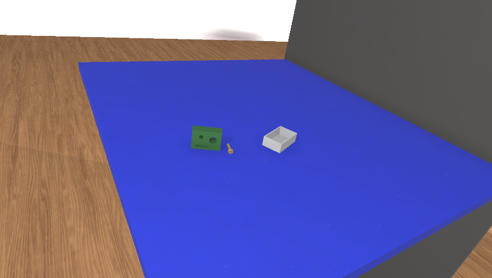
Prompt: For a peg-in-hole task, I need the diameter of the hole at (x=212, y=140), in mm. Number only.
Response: 16

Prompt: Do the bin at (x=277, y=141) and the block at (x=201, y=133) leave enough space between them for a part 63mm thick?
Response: Yes

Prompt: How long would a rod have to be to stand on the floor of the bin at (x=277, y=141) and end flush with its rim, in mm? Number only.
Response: 21

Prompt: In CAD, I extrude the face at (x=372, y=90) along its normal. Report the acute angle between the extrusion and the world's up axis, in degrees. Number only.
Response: 90

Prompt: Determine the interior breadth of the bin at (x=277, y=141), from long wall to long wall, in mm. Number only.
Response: 43

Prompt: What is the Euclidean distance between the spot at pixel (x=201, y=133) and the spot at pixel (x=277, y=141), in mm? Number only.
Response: 195

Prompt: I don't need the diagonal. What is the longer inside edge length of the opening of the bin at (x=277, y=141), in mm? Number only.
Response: 73

